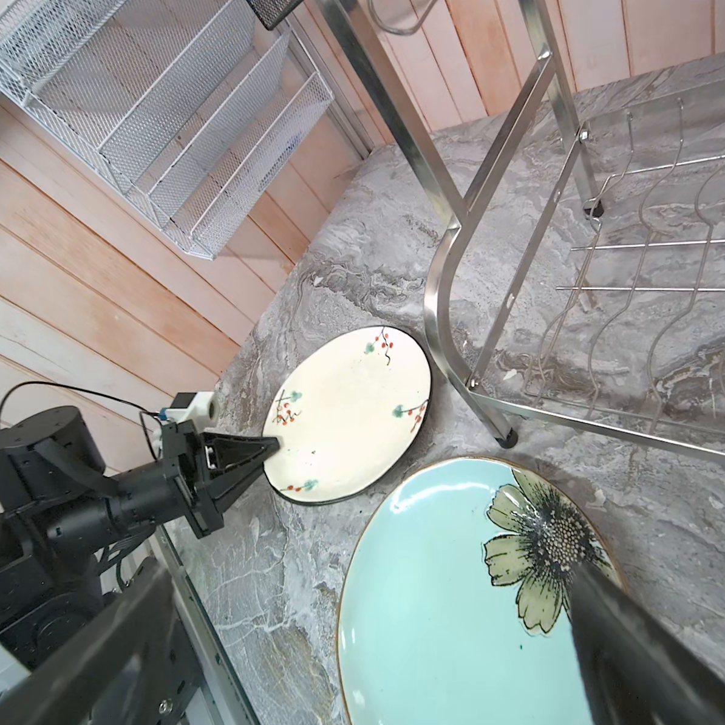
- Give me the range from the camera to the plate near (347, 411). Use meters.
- 0.447 m
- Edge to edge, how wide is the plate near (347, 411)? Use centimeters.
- 20.2 cm
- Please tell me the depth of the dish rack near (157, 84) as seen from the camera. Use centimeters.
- 54.5 cm
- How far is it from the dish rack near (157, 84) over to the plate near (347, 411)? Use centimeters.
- 48.3 cm
